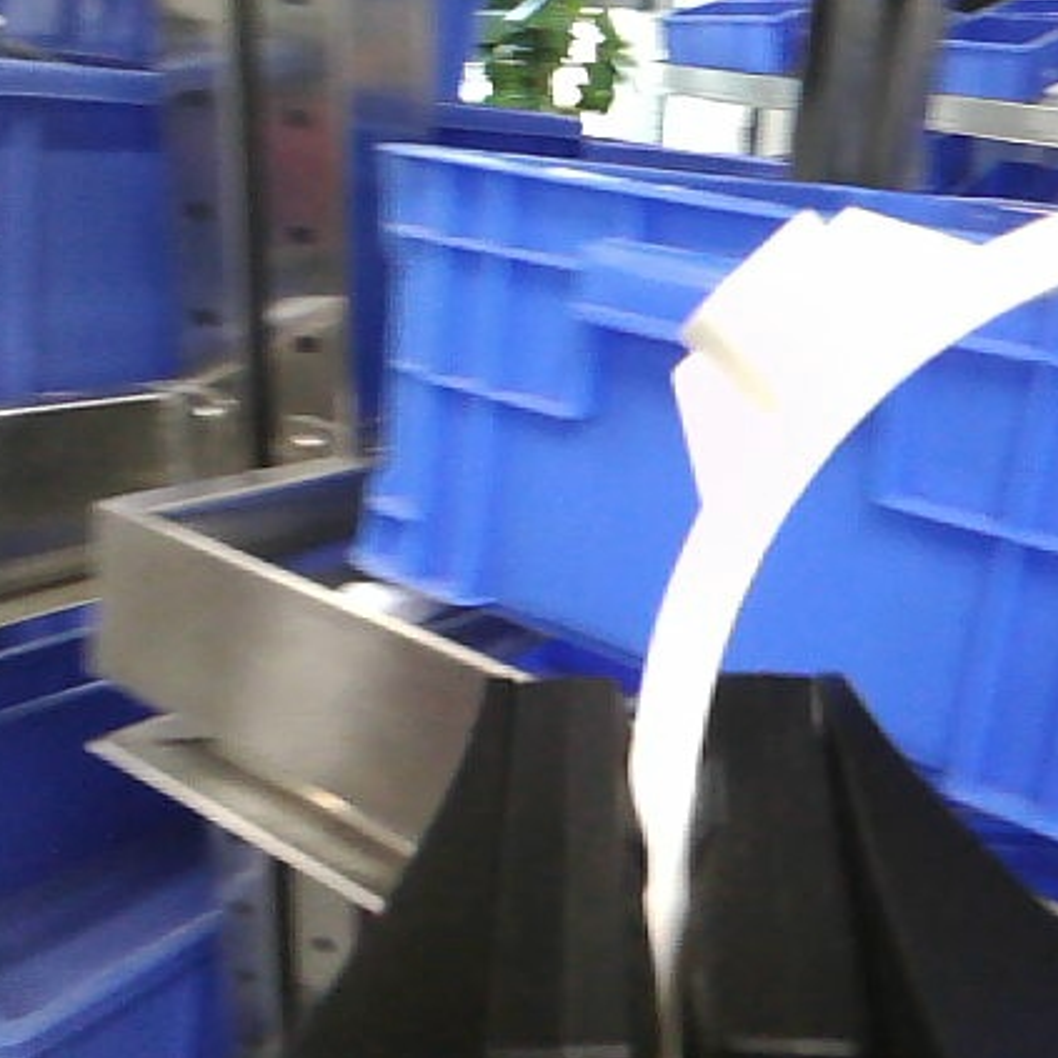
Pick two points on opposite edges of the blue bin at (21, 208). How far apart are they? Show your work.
True span: about 15.8 cm
Opposite edges: (21, 61), (21, 398)
Span in the image = 398 - 61 = 337 px
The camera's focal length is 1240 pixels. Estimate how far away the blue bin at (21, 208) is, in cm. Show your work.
Distance from the camera = focal length * true span / span in the image = 1240 * 15.8 / 337 = 58.1 cm
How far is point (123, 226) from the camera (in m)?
0.626
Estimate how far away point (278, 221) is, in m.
0.604
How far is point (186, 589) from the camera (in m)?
0.478
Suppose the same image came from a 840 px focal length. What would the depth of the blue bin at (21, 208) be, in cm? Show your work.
Distance from the camera = focal length * true span / span in the image = 840 * 15.8 / 337 = 39.4 cm
